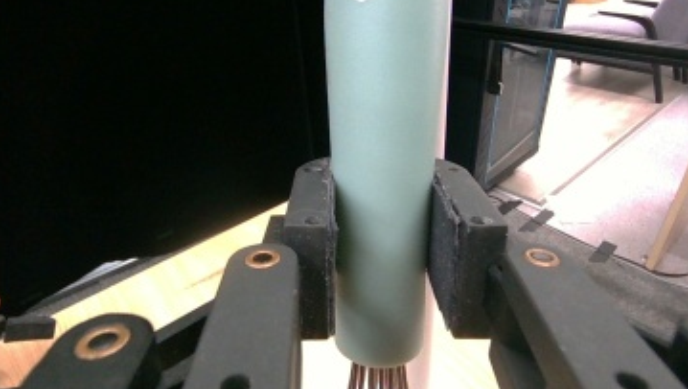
The spot at 114,261 and the pale green handle at pixel 386,144 differ in depth, and the closer of them is the pale green handle at pixel 386,144.
The spot at 215,79 is at a depth of 117.8 cm.
From the lens, the spot at 154,167 is about 117.1 cm away.
